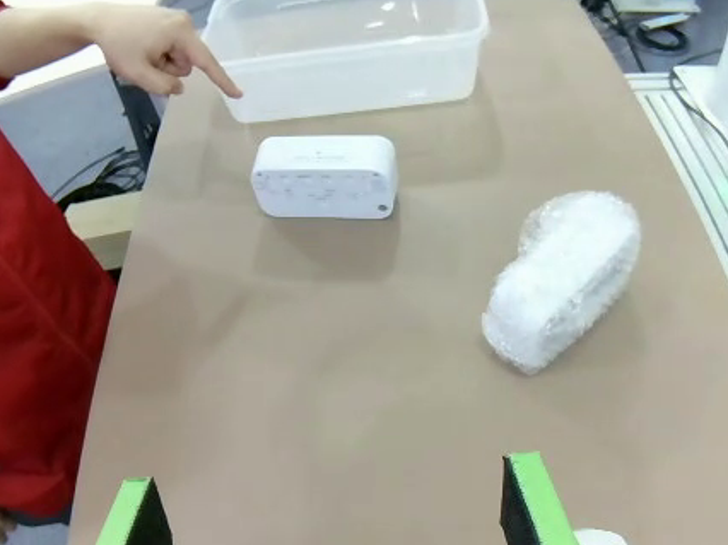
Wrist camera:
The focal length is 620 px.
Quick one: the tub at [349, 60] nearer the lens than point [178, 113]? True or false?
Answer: true
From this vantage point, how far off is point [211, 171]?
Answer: Maybe 69 cm.
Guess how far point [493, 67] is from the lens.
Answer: Approximately 76 cm.
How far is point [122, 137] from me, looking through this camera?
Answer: Somewhere near 227 cm.
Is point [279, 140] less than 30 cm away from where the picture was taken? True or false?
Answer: false
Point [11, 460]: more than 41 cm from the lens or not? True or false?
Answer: true
